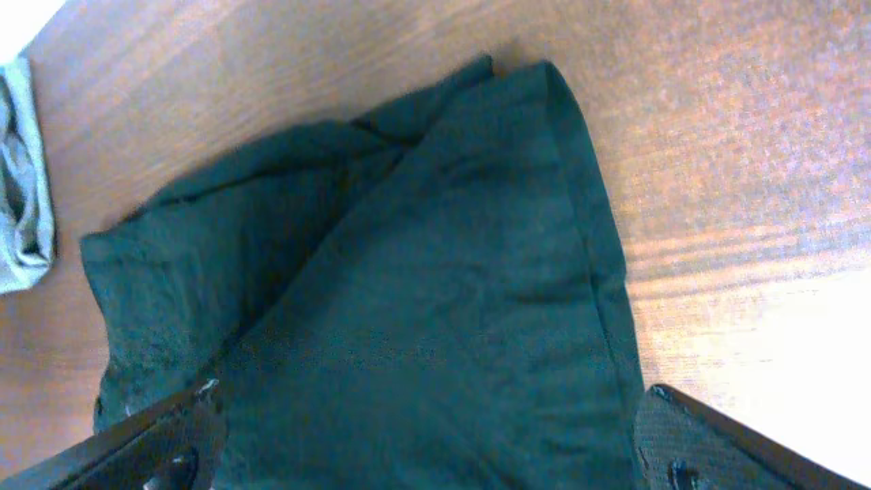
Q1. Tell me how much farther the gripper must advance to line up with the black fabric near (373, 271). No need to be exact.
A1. 178 mm forward.

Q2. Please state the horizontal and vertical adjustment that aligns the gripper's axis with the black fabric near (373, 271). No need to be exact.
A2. 38 mm left, then 63 mm down.

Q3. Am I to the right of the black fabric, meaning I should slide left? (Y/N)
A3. Y.

